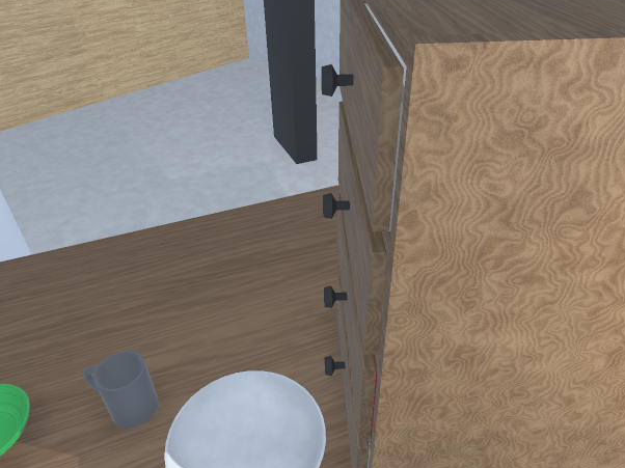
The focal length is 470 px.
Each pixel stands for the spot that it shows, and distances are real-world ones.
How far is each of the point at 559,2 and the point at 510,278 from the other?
0.187 m

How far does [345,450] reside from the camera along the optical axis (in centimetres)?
63.4

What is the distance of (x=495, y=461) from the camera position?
18.85 inches

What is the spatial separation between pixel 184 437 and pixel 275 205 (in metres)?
0.627

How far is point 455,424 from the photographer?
1.433 feet

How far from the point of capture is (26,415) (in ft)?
2.133

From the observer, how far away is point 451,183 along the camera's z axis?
0.282 m

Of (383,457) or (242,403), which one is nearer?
(383,457)

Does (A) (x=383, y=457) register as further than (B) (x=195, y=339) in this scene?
No

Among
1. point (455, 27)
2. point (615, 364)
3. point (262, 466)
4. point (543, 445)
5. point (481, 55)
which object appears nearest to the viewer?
point (481, 55)

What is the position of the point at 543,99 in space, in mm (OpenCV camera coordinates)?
(125, -73, 253)

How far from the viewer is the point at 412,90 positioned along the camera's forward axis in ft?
0.814

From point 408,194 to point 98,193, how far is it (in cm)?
258.0

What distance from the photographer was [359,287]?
42.7 cm

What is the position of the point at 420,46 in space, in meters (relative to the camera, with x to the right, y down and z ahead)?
(0.054, -0.094, 0.235)

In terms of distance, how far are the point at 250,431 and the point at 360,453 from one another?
204 mm

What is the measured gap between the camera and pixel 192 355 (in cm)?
77.3
